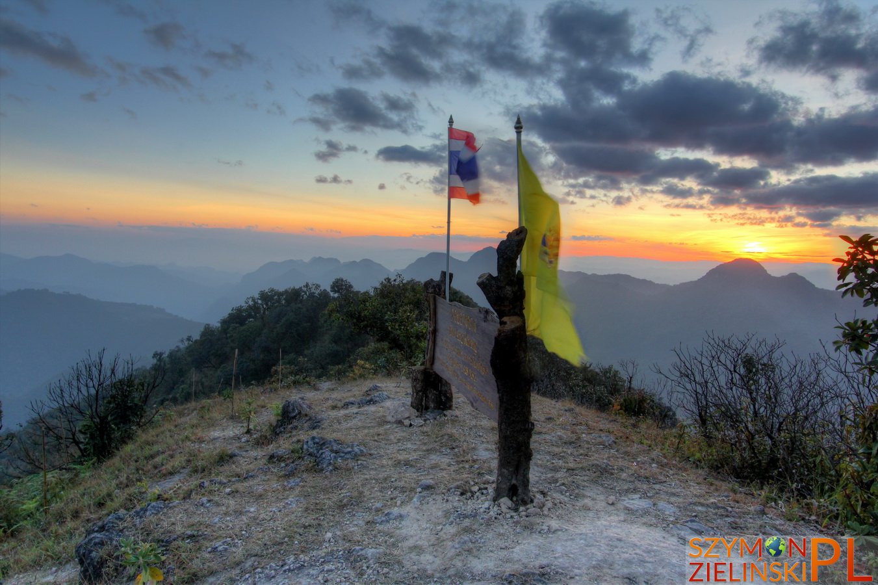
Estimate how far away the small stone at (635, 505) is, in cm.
479.3
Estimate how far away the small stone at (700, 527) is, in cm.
428.9
